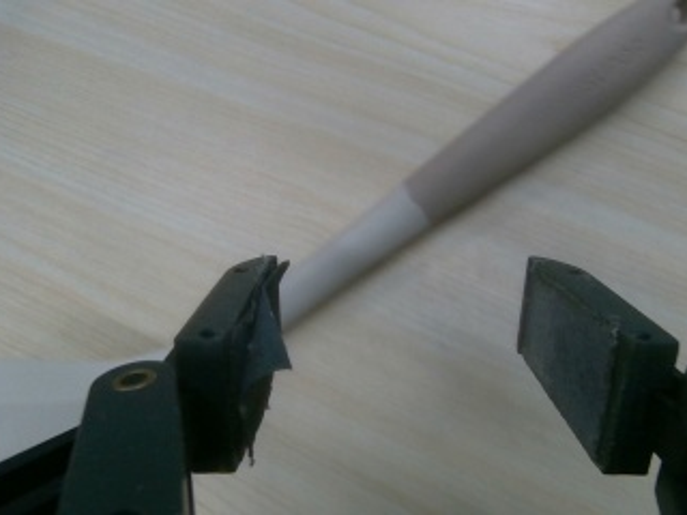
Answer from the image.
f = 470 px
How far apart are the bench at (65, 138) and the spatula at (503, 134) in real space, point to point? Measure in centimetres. 15.6
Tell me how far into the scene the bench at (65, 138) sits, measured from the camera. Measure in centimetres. 17.5
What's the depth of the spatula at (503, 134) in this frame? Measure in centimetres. 14.3
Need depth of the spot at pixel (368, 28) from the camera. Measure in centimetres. 16.8
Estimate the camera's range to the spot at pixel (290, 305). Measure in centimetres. 14.5
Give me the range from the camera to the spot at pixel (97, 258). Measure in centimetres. 16.1
